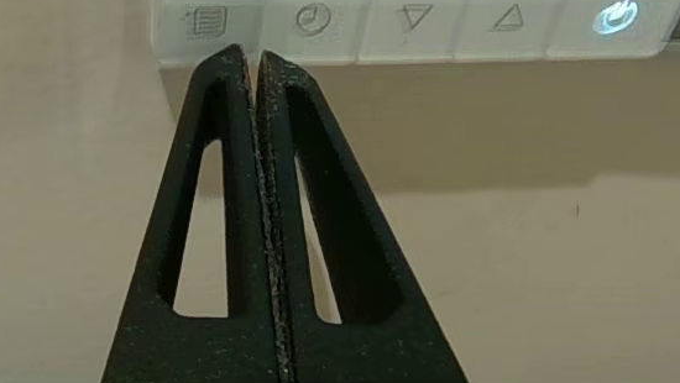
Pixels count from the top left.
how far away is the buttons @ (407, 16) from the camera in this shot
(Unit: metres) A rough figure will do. 0.13 metres
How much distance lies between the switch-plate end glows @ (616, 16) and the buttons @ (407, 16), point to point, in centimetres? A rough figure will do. 4 centimetres
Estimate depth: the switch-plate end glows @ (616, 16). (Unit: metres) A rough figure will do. 0.14 metres
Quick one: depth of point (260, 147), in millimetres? 108 millimetres
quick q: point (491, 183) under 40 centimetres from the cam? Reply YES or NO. YES
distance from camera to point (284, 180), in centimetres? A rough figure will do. 10 centimetres
